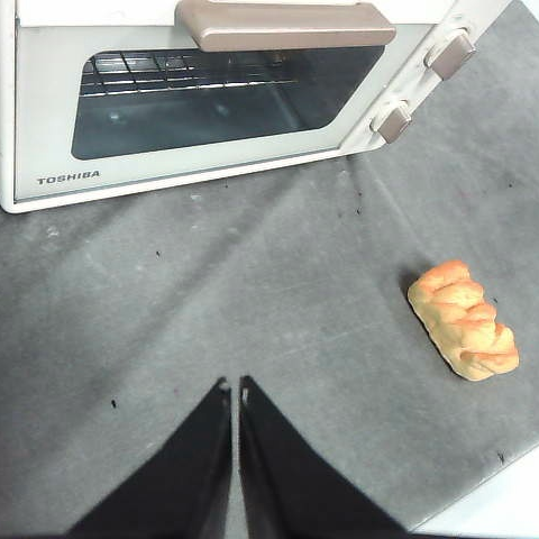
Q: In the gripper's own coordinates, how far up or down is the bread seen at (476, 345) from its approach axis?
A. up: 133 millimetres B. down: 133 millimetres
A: B. down: 133 millimetres
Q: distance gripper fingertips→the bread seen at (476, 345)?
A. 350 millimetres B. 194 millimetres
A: A. 350 millimetres
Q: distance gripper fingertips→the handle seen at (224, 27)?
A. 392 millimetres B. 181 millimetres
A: B. 181 millimetres
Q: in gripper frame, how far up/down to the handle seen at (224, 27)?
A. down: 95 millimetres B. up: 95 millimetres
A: B. up: 95 millimetres
